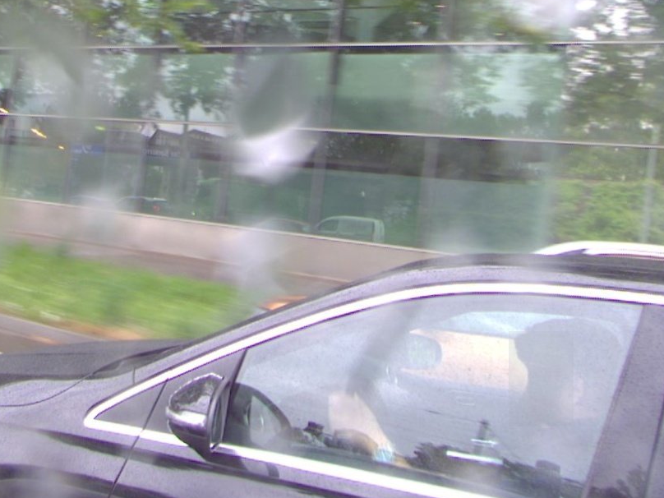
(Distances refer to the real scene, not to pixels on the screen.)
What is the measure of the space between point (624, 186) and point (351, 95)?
9593 millimetres

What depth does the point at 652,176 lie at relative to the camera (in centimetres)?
1691

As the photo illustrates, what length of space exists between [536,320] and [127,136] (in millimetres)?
21012

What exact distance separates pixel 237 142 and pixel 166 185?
56.8 metres

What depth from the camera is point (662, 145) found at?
16837mm

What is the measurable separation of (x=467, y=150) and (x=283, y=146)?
669cm

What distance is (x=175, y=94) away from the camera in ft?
102

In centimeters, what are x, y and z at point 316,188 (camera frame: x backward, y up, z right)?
(-1950, 139, -44)

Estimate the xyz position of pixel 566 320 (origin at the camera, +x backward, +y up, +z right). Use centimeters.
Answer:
(-180, -14, 47)

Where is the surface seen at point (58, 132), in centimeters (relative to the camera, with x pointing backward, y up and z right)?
(-3381, 488, -1191)

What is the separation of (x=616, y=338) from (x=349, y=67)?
25.9 m

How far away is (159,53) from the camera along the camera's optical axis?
25941mm

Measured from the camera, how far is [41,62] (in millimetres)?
33128

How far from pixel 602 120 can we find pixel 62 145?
79.0ft

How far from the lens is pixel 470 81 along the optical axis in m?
30.6

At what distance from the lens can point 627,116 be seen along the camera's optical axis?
17.1m

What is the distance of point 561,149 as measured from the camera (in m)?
17.6

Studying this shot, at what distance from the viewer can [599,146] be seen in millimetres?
17279
